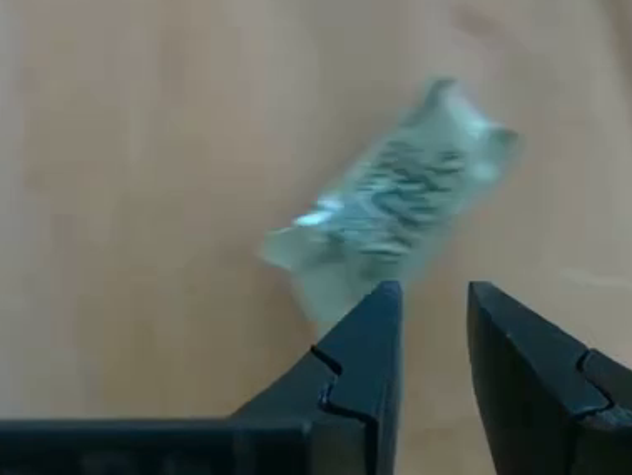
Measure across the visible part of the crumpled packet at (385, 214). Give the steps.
True span ≈ 5.9 cm
Edges: (296, 297), (489, 119)
Span in the image = √((489 - 296)² + (297 - 119)²) = 263 px
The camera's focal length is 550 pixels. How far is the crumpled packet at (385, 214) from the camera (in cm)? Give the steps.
Depth = focal length · true span / span in the image = 550 · 5.9 / 263 = 12.3 cm
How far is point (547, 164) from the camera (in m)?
0.127
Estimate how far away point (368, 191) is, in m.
0.115
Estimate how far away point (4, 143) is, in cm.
11.1
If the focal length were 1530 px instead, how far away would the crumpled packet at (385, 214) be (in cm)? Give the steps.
Depth = focal length · true span / span in the image = 1530 · 5.9 / 263 = 34.3 cm
